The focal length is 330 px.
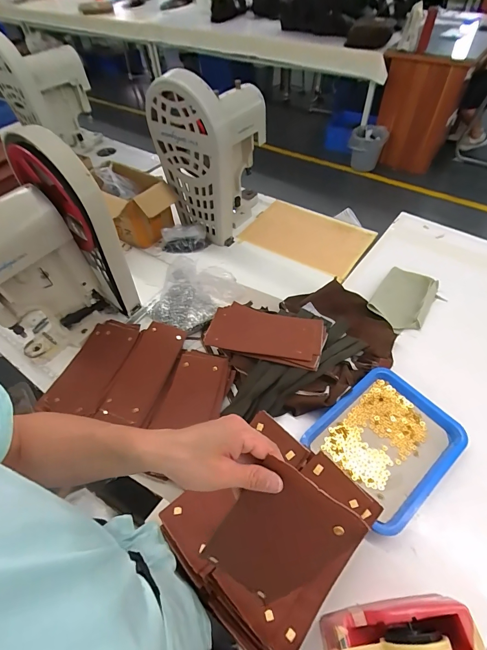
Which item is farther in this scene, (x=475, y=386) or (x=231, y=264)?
(x=231, y=264)

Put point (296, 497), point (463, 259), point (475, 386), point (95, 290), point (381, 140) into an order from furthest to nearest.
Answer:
point (381, 140)
point (463, 259)
point (95, 290)
point (475, 386)
point (296, 497)

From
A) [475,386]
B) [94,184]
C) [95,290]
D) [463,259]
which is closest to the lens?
[94,184]

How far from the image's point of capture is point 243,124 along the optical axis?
3.044 ft

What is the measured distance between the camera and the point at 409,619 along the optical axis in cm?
45.3

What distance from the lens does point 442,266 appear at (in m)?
0.956

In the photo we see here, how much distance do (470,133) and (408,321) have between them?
2.162 m

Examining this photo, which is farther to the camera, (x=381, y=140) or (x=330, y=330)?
(x=381, y=140)

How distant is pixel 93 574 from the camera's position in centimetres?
28.8

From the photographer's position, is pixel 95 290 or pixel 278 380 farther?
pixel 95 290

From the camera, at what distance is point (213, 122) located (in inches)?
32.17

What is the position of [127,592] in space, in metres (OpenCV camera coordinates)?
(-0.113, 0.260, 0.318)

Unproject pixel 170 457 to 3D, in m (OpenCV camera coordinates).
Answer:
(-0.072, 0.129, 0.317)

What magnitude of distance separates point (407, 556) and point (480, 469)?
0.223 metres

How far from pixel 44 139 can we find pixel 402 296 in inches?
33.92

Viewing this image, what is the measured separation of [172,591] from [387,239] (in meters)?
1.022

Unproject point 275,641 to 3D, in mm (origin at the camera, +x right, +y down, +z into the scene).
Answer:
(43, 432, 446)

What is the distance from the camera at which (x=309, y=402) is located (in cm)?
70.2

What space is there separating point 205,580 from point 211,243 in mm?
887

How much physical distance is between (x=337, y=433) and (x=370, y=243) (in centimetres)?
63.9

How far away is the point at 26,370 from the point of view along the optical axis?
2.705 feet

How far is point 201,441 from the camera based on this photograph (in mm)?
324

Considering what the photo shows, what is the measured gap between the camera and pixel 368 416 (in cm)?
69.5
